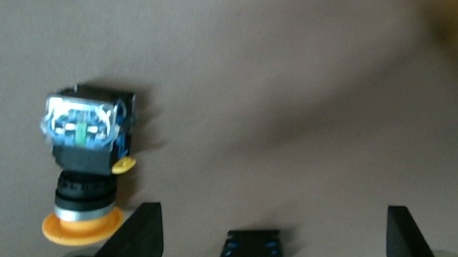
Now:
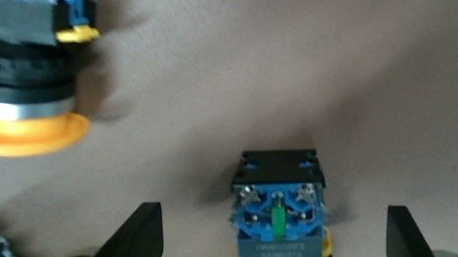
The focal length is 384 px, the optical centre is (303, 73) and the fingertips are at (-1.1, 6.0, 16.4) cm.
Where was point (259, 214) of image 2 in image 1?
out of view
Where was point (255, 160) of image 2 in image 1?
[236, 239]
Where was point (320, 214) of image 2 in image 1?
out of view
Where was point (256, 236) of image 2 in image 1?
out of view
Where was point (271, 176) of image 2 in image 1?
[246, 254]
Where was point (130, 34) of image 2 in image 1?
[154, 152]
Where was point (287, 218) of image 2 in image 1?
out of view
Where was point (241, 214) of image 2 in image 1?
out of view
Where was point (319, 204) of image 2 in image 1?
out of view
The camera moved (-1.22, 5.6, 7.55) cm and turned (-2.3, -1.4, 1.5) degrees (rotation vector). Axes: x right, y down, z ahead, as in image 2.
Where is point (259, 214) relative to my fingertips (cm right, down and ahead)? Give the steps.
In image 1: out of view, so can't triangulate
Depth ≈ 14.4 cm
Right of the camera = (x − centre x) × depth / focal length = (259 − 303) × 14.4 / 384 = -1.7 cm
Down from the camera = (y − centre y) × depth / focal length = (214 − 73) × 14.4 / 384 = 5.3 cm
Offset = (right, down, depth) − fingertips = (-1.7, 5.3, 14.4) − (-1.1, 6.0, 16.4) = (-0.6, -0.7, -2.0) cm
Would closing now pinch that exact spot? yes
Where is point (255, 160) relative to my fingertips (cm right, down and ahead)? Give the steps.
In image 1: (236, 239)
Lens distortion: small
Corrected for the turn = (236, 239) rotated by (2.3, 1.4, -1.5) degrees = (251, 222)
Shift in y = 222 − 160 = 62 px
Pixels from centre = 222 − 73 = 149 px
Depth = (focal length × move down − pixels from centre × move ahead) / shift = (384 × 5.6 − 149 × 7.55) / 62 = (2150.4 − 1124.95) / 62 = 1025.45 / 62 = 16.5 cm
Right of the camera = (x − centre x) × depth / focal length = (255 − 303) × 16.5 / 384 = -2.1 cm
Down from the camera = (y − centre y) × depth / focal length = (160 − 73) × 16.5 / 384 = 3.7 cm
Offset = (right, down, depth) − fingertips = (-2.1, 3.7, 16.5) − (-1.1, 6.0, 16.4) = (-1.0, -2.3, 0.1) cm
Would closing now pinch that exact spot? no
